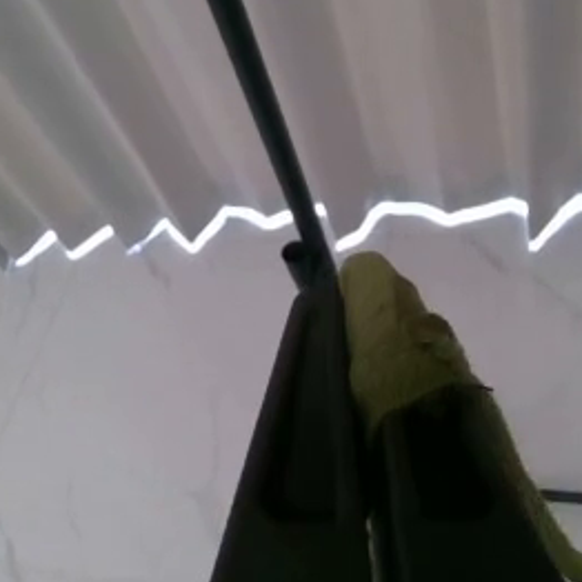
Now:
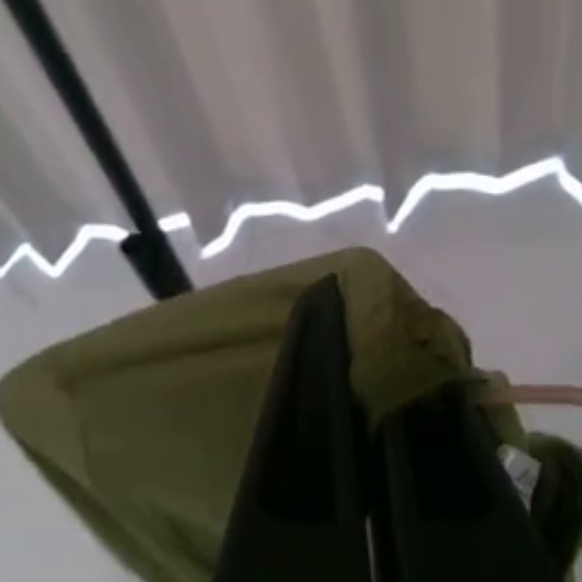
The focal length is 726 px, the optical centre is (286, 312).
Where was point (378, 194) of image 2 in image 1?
[523, 209]
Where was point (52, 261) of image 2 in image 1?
[190, 237]
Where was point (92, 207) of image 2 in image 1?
[236, 190]
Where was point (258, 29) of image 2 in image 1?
[423, 32]
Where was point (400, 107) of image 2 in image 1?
[562, 121]
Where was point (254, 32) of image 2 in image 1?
[418, 34]
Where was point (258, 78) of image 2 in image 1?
[416, 81]
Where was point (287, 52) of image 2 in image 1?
[450, 56]
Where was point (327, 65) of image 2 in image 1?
[490, 72]
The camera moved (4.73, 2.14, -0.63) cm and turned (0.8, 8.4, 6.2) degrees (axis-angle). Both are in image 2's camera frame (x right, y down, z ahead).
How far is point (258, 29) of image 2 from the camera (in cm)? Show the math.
Same point in image 1: (423, 32)
Lens distortion: small
Without the rotation = (423, 32) rotated by (-0.8, -8.4, -6.2) degrees = (285, 40)
Disparity in x = 285 - 258 = 27 px
Pixels from centre = 285 - 286 = -1 px
Depth = (focal length × move right - pixels from centre × move ahead) / disparity = (726 × 4.73 - (-1) × (-0.63)) / 27 = (3433.98 - 0.63) / 27 = 3433.35 / 27 = 127.2 cm
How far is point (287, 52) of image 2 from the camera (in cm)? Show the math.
Same point in image 1: (450, 56)
Lens distortion: small
Without the rotation = (450, 56) rotated by (-0.8, -8.4, -6.2) degrees = (314, 62)
Disparity in x = 314 - 287 = 27 px
Pixels from centre = 314 - 286 = 28 px
Depth = (focal length × move right - pixels from centre × move ahead) / disparity = (726 × 4.73 - 28 × (-0.63)) / 27 = (3433.98 - (-17.64)) / 27 = 3451.62 / 27 = 127.8 cm
